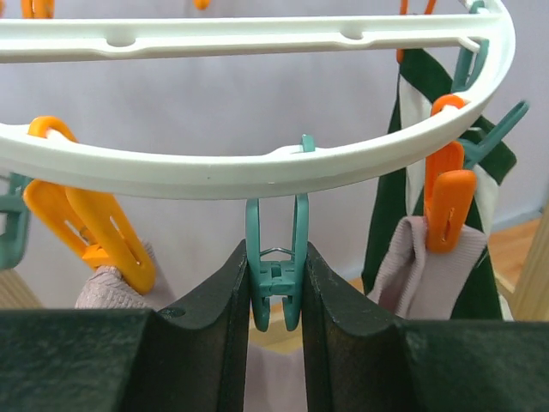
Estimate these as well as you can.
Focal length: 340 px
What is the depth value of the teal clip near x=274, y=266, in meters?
Roughly 0.123 m from the viewpoint.
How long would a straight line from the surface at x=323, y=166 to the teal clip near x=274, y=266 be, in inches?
They're about 1.6 in apart.
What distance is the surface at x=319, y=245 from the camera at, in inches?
Depth: 22.1 in.
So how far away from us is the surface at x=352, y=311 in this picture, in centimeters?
That's 7.8 cm.
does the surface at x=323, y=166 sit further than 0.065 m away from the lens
Yes.
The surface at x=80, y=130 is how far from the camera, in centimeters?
Roughly 37.6 cm.
